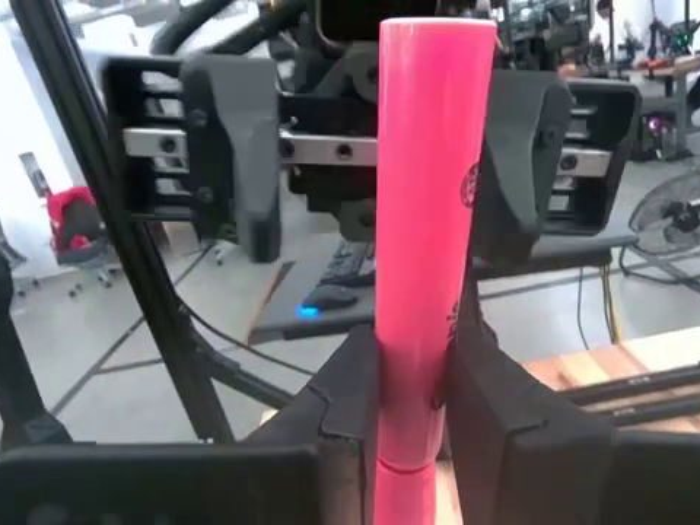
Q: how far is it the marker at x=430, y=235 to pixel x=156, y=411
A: roughly 284.8 centimetres
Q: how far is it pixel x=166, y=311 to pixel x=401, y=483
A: roughly 52.3 centimetres
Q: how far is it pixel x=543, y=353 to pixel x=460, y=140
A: roughly 239.0 centimetres
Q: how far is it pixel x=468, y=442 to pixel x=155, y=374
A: roughly 325.5 centimetres
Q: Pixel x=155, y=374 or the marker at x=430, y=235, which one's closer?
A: the marker at x=430, y=235
